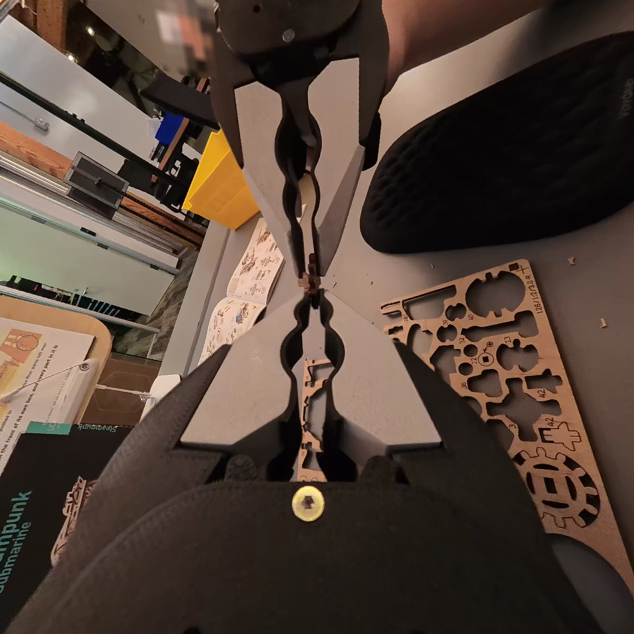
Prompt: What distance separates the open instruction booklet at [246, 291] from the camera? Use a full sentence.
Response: From the look of it, the open instruction booklet at [246, 291] is 406 mm from the camera.

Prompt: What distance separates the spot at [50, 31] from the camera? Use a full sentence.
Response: From the look of it, the spot at [50, 31] is 4760 mm from the camera.

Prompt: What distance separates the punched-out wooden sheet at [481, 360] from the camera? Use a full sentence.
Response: From the look of it, the punched-out wooden sheet at [481, 360] is 153 mm from the camera.

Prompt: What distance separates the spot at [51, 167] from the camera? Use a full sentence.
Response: From the look of it, the spot at [51, 167] is 2207 mm from the camera.

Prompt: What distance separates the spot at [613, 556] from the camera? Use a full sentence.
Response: From the look of it, the spot at [613, 556] is 100 mm from the camera.

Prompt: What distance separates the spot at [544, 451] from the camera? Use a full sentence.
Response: From the look of it, the spot at [544, 451] is 123 mm from the camera.

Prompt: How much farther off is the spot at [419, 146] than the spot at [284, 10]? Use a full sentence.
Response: With the spot at [284, 10] set to zero depth, the spot at [419, 146] sits at 100 mm.

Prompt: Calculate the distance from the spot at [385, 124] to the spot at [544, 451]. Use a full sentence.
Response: The spot at [544, 451] lies at a distance from the spot at [385, 124] of about 339 mm.

